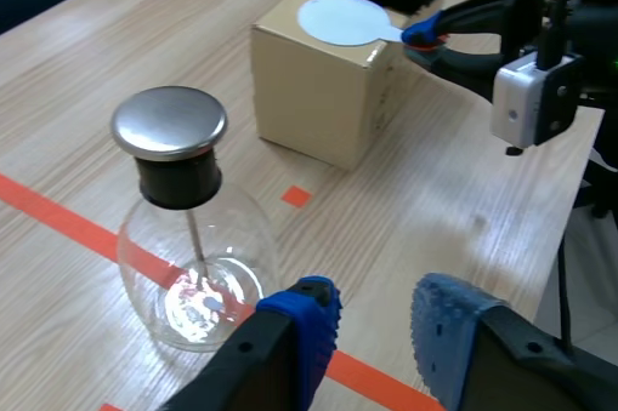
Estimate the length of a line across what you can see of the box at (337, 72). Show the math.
Actual size ≈ 11.6 cm
Opposite edges: (251, 39), (388, 92)
Size in the image = √((388 - 251)² + (92 - 39)²) = 147 px
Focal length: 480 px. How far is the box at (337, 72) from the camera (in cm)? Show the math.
Distance = focal length · actual size / size in the image = 480 · 11.6 / 147 = 37.9 cm
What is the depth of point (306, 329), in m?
0.12
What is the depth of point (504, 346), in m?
0.10
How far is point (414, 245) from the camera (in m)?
0.37
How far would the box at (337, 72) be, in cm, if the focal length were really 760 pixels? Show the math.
Distance = focal length · actual size / size in the image = 760 · 11.6 / 147 = 60.0 cm
